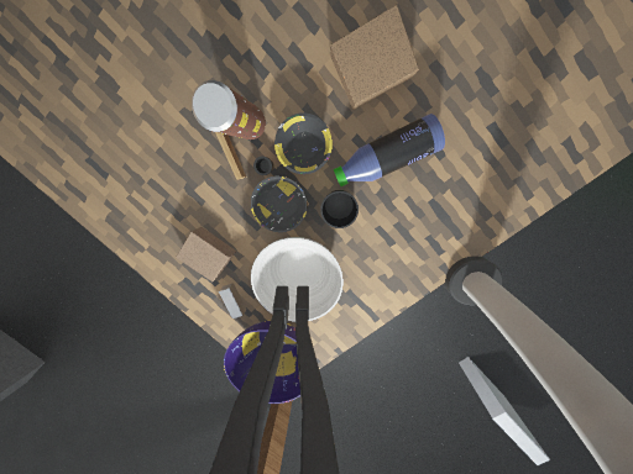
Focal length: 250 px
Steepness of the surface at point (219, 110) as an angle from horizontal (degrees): 0°
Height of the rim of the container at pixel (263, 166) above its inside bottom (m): 0.019 m
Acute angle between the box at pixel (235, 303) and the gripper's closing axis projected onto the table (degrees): 69°
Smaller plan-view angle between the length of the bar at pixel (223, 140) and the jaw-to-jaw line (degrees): 68°
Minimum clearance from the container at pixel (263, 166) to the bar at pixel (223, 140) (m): 0.025 m
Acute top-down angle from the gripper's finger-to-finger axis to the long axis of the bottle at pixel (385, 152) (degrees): 26°
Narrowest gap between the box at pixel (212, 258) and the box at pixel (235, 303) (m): 0.026 m
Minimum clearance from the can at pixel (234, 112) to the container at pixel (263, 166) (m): 0.029 m
